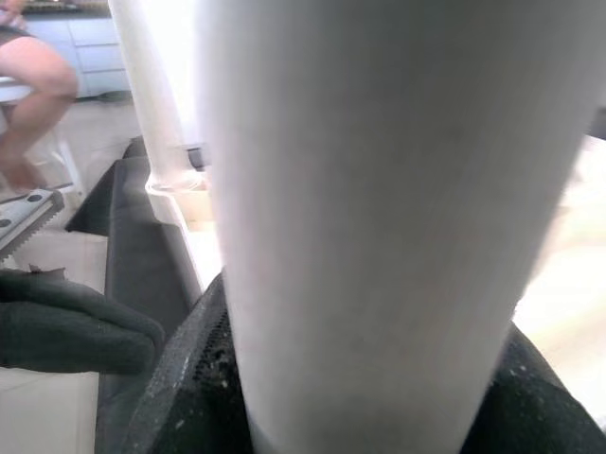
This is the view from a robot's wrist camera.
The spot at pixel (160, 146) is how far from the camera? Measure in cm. 35.0
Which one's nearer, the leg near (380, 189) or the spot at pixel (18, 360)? leg near (380, 189)
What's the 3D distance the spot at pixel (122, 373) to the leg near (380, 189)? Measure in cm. 13.3
